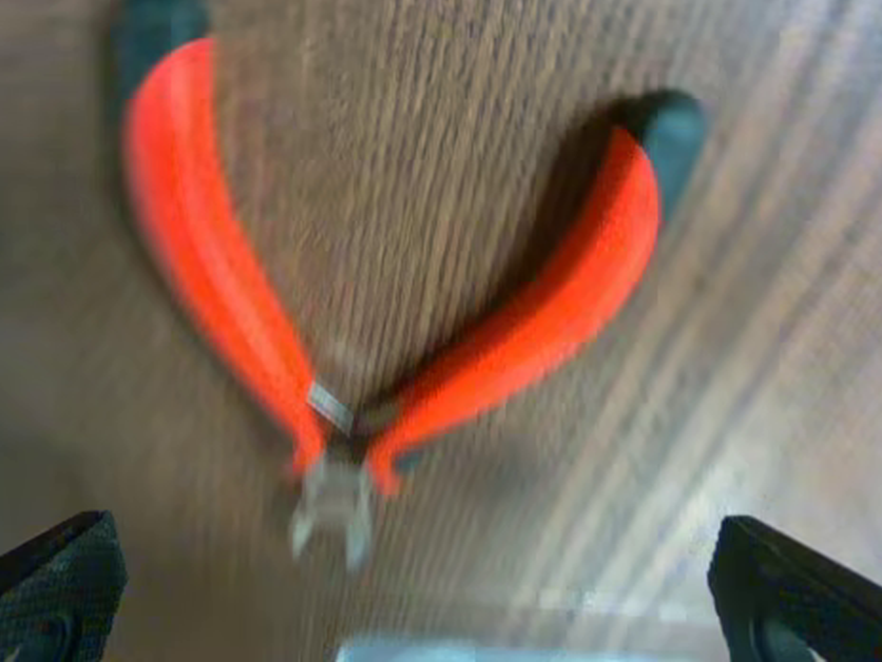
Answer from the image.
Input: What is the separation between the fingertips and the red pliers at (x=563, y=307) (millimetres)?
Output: about 45 mm
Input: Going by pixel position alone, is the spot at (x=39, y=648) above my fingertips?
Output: no
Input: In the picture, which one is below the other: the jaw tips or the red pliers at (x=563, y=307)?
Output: the jaw tips
